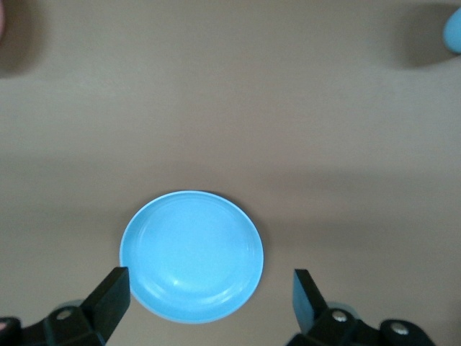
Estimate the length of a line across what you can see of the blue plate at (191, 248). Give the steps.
Physical size ≈ 19.5 cm
Edges: (168, 194), (216, 319)
Size in the image = sqrt((216 - 168)^2 + (319 - 194)^2) = 134 px
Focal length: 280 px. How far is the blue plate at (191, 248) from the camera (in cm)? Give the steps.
Distance = focal length * physical size / size in the image = 280 * 19.5 / 134 = 40.7 cm
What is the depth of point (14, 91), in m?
0.366
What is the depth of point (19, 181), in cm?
38.9
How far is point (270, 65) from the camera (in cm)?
35.9
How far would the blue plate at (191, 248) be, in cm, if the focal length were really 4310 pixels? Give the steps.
Distance = focal length * physical size / size in the image = 4310 * 19.5 / 134 = 627.2 cm
